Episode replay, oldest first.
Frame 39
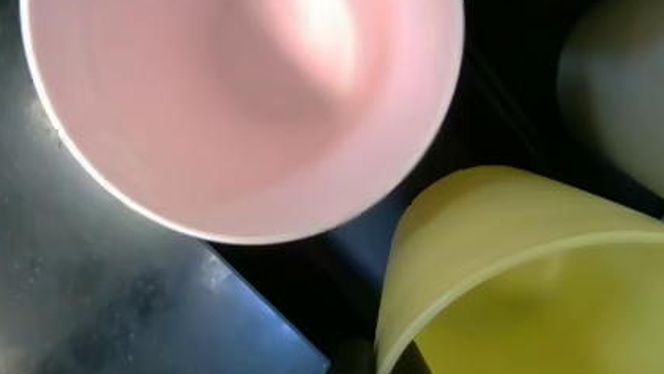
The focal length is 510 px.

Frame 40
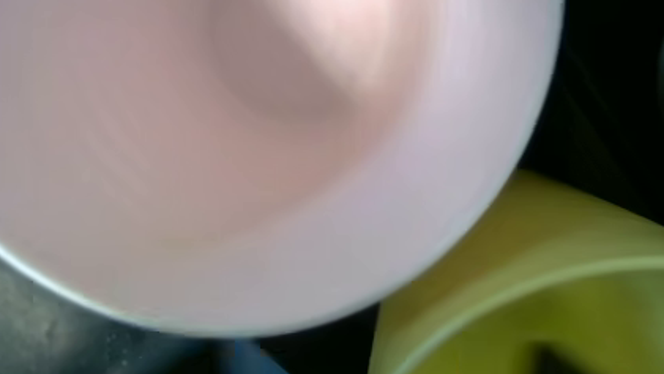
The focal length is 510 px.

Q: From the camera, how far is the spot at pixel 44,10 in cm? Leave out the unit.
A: 7.7
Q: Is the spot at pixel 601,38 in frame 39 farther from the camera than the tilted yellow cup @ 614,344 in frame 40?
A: yes
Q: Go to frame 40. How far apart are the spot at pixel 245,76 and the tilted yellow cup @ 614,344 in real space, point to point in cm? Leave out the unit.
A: 10.8
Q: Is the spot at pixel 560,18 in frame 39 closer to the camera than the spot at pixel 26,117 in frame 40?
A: no
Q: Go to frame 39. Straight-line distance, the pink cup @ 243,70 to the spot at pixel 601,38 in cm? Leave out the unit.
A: 10.4
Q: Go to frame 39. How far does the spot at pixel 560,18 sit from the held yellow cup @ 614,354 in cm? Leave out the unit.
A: 11.1
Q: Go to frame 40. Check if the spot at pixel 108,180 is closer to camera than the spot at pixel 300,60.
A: yes
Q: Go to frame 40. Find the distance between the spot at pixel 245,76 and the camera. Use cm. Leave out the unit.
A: 13.1
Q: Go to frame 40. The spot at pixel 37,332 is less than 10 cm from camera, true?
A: no
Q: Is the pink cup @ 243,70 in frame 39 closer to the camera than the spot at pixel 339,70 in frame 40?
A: no
